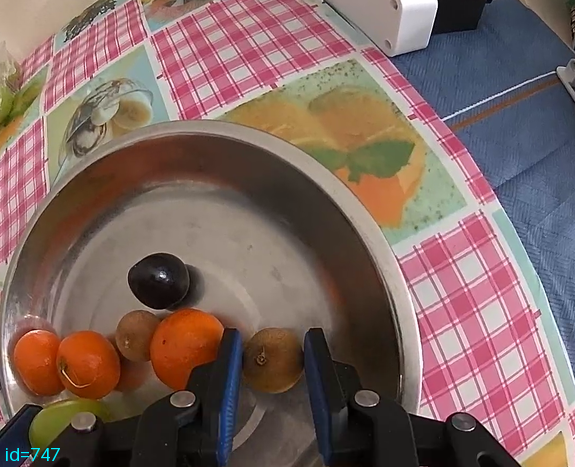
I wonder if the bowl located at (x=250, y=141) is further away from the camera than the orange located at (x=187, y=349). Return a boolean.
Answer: true
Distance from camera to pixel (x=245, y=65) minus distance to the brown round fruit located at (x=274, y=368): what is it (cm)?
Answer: Measured from the camera, pixel (x=245, y=65) sits behind the brown round fruit located at (x=274, y=368) by 7.9 centimeters.
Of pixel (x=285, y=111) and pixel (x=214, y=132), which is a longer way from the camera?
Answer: Between pixel (x=214, y=132) and pixel (x=285, y=111), the one that lies farther from the camera is pixel (x=285, y=111).
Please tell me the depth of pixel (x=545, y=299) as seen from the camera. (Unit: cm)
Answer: The camera's distance to pixel (x=545, y=299) comes out to 12.4 centimeters.
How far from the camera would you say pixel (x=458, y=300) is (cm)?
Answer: The distance from the camera to pixel (x=458, y=300) is 13.4 centimeters.
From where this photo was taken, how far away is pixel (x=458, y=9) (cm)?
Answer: The range from the camera to pixel (x=458, y=9) is 15.9 centimeters.
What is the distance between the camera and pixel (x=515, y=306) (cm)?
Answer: From the viewpoint of this photo, pixel (x=515, y=306) is 12.7 centimeters away.
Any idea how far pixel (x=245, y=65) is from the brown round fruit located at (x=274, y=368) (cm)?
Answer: From pixel (x=245, y=65) to the brown round fruit located at (x=274, y=368) it is 18.6 centimeters.
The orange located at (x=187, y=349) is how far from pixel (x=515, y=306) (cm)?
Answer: The estimated distance from the orange located at (x=187, y=349) to pixel (x=515, y=306) is 15.3 centimeters.
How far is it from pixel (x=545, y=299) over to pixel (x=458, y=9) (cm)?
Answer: distance from pixel (x=545, y=299) to pixel (x=458, y=9) is roughly 18.9 centimeters
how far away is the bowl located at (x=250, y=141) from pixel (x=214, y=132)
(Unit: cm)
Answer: Pixel (x=214, y=132) and the bowl located at (x=250, y=141) are 2.0 centimeters apart.
